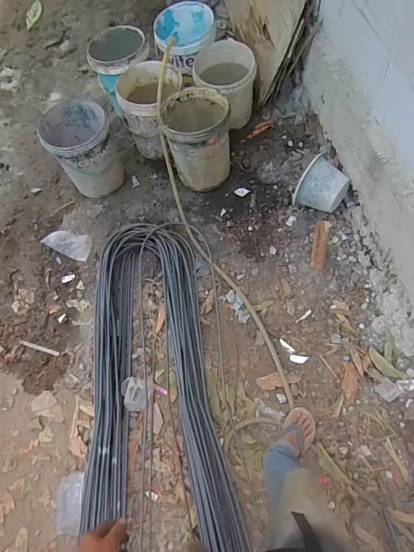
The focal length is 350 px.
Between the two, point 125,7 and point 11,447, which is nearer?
point 11,447

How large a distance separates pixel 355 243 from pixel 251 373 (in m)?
0.703

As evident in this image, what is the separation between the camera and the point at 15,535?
1215 mm

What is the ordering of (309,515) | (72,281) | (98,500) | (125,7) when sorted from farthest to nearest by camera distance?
(125,7), (72,281), (98,500), (309,515)

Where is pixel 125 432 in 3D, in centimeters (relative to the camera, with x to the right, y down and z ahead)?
(-30.2, 58.1, 130.1)

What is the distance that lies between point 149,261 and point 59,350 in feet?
1.785

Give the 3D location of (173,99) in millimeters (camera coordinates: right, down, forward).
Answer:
(-146, -762, 1510)

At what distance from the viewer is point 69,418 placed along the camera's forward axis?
1.380m

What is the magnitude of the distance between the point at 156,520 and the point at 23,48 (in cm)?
272.3

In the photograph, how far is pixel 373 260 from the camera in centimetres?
141.0

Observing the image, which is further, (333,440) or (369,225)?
(369,225)

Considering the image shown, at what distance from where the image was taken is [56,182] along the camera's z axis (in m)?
1.839

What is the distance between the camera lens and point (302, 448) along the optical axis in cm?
119.1

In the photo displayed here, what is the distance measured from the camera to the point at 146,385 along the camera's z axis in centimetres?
133.0

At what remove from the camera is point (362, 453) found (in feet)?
3.896

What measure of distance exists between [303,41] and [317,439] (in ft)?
5.427

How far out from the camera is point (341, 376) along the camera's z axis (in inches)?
50.83

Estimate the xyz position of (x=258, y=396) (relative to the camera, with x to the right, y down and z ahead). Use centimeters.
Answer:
(19.5, 45.3, 131.4)

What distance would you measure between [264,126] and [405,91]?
2.759 ft

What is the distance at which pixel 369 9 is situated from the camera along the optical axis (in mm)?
1129

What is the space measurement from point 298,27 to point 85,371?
5.573ft

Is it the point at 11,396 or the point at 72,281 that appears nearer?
the point at 11,396

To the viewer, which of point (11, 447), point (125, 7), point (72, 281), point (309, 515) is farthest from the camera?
point (125, 7)
